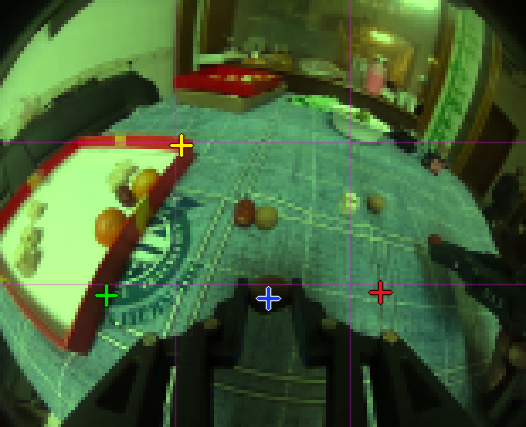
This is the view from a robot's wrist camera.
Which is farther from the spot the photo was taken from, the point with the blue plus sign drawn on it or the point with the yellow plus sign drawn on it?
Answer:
The point with the yellow plus sign drawn on it.
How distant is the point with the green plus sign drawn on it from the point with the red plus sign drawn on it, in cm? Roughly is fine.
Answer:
23 cm.
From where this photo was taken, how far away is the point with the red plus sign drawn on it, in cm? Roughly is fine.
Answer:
15 cm.
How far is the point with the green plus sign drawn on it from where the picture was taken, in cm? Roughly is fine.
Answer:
12 cm.
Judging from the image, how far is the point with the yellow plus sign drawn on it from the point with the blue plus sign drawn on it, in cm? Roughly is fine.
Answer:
23 cm.
